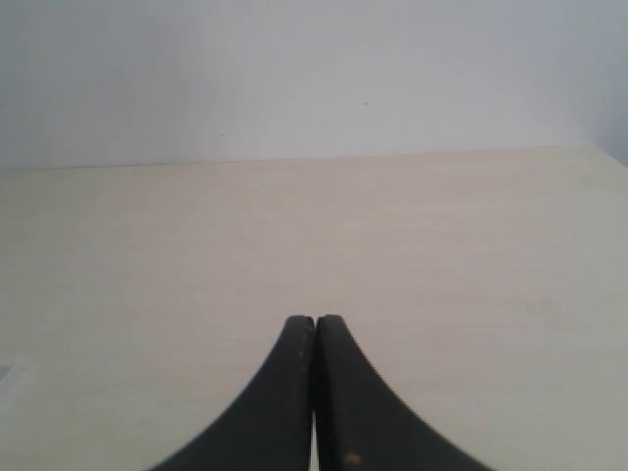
- Compare the depth of the spot at pixel [415, 338] and the spot at pixel [297, 14]; which is closer to the camera? Use a full sentence.
- Of the spot at pixel [415, 338] and the spot at pixel [297, 14], the one in front from the camera's view is the spot at pixel [415, 338].
- Judging from the image, how far is the spot at pixel [297, 14] from the spot at pixel [30, 80]? Use a full sentence.
- The estimated distance from the spot at pixel [30, 80] to the spot at pixel [297, 14] is 374 mm.
- Which of the two, the spot at pixel [79, 309] or the spot at pixel [30, 80], is further from the camera? Use a full sentence.
- Comparing the spot at pixel [30, 80] and the spot at pixel [79, 309], the more distant object is the spot at pixel [30, 80].
- is the camera less than 290 mm away from the spot at pixel [469, 270]
(Y/N)
- N.
- How long would a straight line from the spot at pixel [79, 309] to the spot at pixel [415, 338] be? Use a full sentence.
- The real-world distance between the spot at pixel [79, 309] and the spot at pixel [415, 338] is approximately 294 mm.
